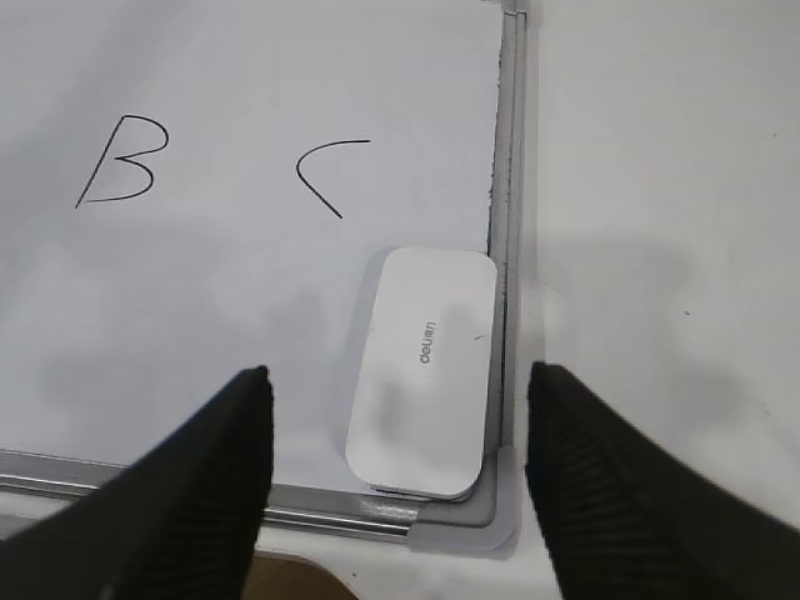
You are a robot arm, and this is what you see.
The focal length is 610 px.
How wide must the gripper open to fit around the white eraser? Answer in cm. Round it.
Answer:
about 6 cm
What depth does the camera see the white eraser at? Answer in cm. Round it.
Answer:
about 29 cm
